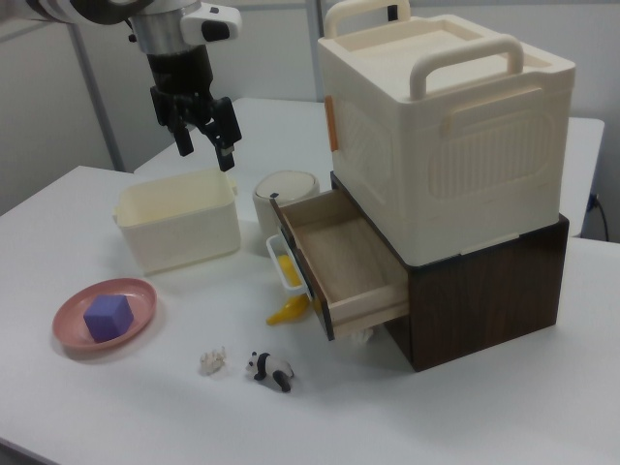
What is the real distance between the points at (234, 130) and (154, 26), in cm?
15.7
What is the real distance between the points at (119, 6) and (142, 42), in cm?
9.5
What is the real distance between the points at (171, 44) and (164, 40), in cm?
1.0
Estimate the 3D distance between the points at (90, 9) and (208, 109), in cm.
20.8
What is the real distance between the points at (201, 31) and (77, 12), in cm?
14.7
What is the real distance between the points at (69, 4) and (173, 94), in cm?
17.1
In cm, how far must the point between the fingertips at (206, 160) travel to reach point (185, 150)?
4.4
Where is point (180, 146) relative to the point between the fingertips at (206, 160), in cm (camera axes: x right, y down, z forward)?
-4.0, -2.1, 1.2
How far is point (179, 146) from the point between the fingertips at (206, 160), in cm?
4.7
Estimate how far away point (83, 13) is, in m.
0.606
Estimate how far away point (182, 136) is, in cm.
84.8
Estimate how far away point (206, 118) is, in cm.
77.9
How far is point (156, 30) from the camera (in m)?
0.690
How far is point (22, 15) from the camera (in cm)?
66.3
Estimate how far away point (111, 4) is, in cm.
60.6
